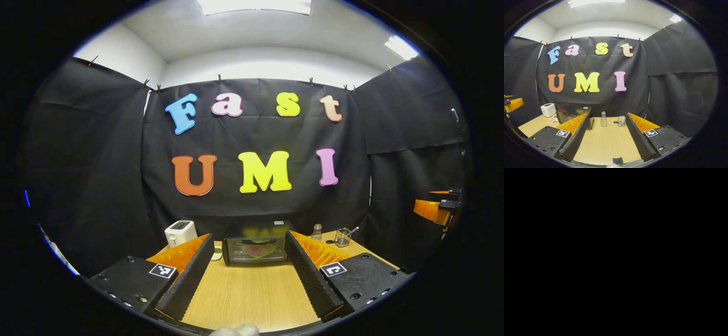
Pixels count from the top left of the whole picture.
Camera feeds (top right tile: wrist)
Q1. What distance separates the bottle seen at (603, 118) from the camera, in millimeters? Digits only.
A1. 641

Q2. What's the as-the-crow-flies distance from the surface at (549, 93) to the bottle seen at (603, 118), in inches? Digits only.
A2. 35.7

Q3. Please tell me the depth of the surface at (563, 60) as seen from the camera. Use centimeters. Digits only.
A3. 84.9

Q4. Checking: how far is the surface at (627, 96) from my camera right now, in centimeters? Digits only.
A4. 99.7

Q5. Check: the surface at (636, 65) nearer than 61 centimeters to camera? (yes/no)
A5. No.

